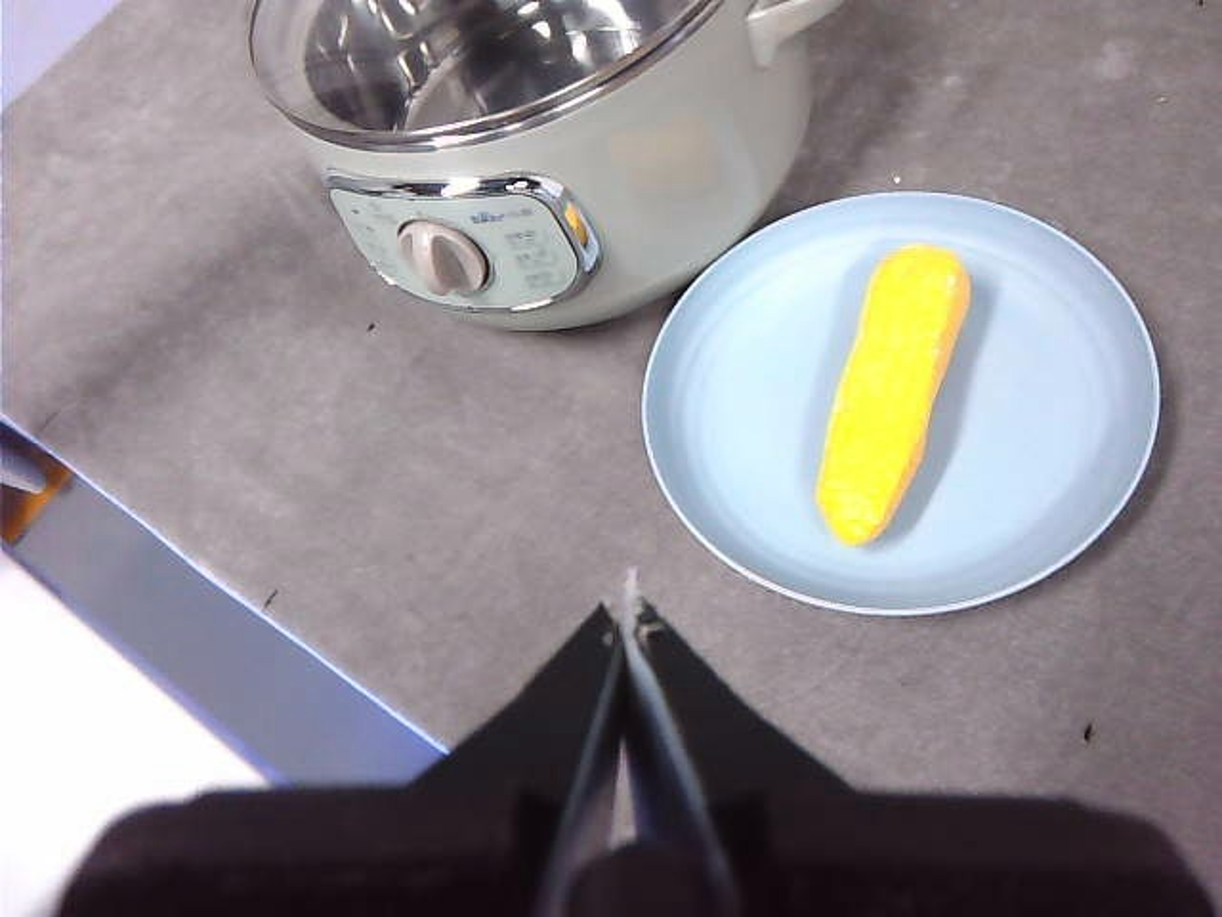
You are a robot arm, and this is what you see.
Input: camera to the steamer distance pls
(Unit: inches)
Output: 13.7 inches.
Input: I'm about to grab the plate. How wide is it? (Unit: inches)
Output: 7.8 inches.
Input: How wide do my fingers need to spread to hold the corn? (Unit: inches)
Output: 1.5 inches.
Input: Actual length of the corn, please. (Unit: inches)
Output: 5.1 inches.
Input: How far is the corn from where the picture was taken? (Unit: inches)
Output: 13.2 inches.
